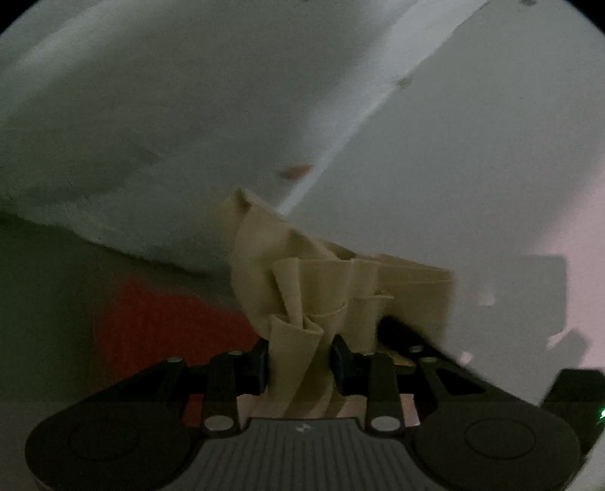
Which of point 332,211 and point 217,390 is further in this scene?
point 332,211

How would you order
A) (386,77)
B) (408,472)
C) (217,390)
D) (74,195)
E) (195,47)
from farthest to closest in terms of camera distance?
(386,77)
(74,195)
(195,47)
(217,390)
(408,472)

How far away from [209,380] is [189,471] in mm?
39

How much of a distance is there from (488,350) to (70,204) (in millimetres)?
567

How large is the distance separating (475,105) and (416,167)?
0.149 metres

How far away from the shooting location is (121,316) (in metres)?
0.222

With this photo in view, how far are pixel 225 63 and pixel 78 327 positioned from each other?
353mm

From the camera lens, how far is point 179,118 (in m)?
0.285

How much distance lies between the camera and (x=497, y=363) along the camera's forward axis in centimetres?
25.0

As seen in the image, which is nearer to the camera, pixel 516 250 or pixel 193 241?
pixel 516 250

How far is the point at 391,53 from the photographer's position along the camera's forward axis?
12.61 inches

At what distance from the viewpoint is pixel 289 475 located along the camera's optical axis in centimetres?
4.4

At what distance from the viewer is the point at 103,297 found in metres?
0.294

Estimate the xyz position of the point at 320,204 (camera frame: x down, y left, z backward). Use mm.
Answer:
(-110, -32, -469)

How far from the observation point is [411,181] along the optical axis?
37.9 cm

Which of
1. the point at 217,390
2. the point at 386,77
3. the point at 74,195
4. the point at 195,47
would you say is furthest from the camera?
the point at 386,77

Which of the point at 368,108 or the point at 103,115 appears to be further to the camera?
the point at 368,108

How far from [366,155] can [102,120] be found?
391mm

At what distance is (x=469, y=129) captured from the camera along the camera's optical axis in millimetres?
319

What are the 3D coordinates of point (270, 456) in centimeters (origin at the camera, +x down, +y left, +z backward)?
(3.9, 0.7, -4.9)

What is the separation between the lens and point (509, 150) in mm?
282

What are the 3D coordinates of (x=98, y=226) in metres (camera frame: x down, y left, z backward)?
(-0.063, 0.298, -0.328)

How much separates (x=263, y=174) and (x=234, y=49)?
20.3cm
